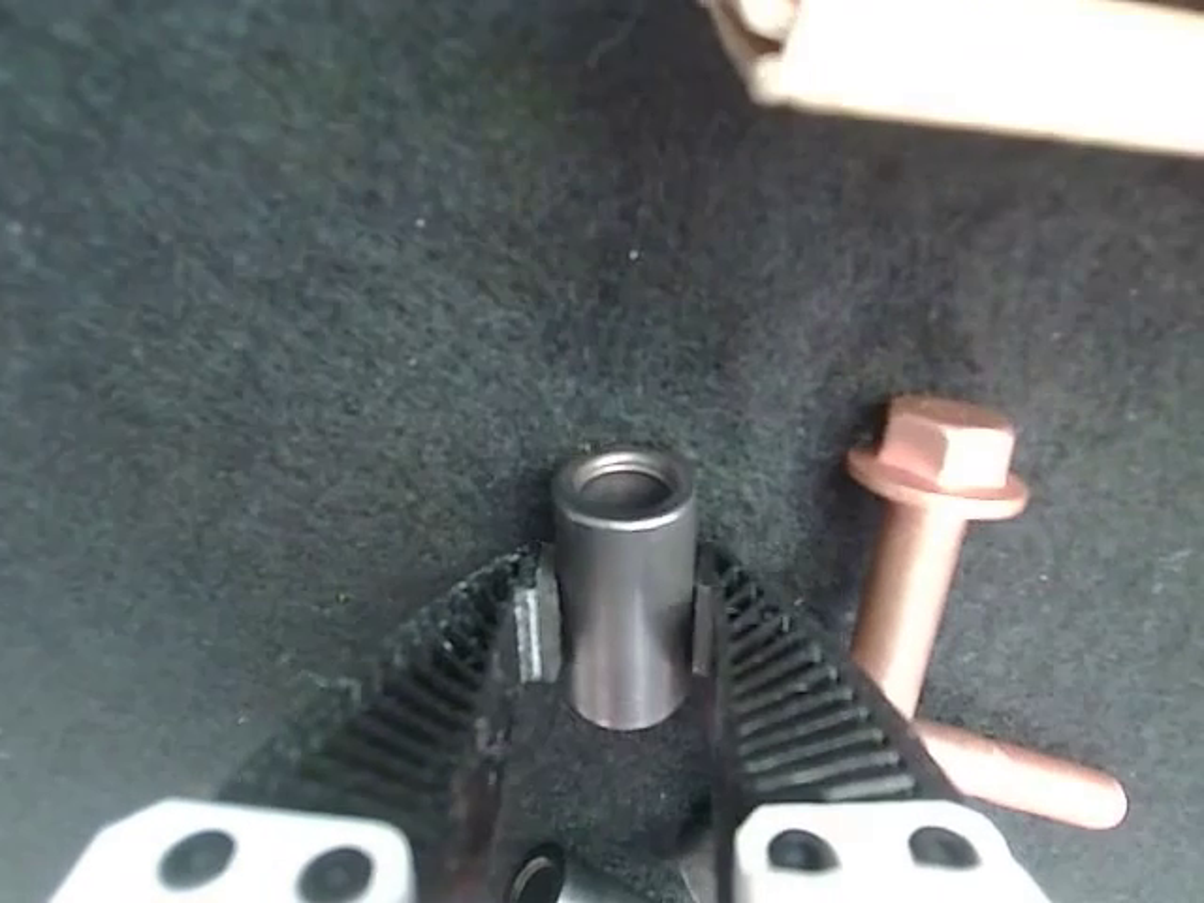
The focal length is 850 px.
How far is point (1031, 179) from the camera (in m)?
0.097
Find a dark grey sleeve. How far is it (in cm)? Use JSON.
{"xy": [621, 574], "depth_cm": 10.7}
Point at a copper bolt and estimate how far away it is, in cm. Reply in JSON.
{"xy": [926, 546], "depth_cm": 10.8}
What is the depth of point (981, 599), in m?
0.123
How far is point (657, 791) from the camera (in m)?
0.150
